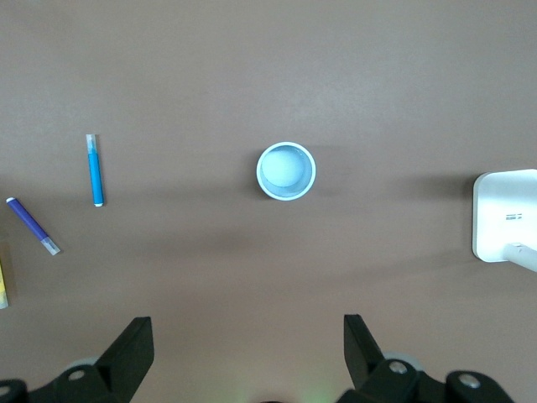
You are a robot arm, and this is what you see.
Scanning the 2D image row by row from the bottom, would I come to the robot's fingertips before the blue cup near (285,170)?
Yes.
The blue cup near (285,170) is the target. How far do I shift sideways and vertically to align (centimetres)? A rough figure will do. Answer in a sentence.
Lining up the fingers on the blue cup near (285,170) means moving them 4 cm to the right and 7 cm up.
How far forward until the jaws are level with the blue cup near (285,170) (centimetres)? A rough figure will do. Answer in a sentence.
For the fingertips to be even with the blue cup near (285,170), the arm must advance 43 cm.
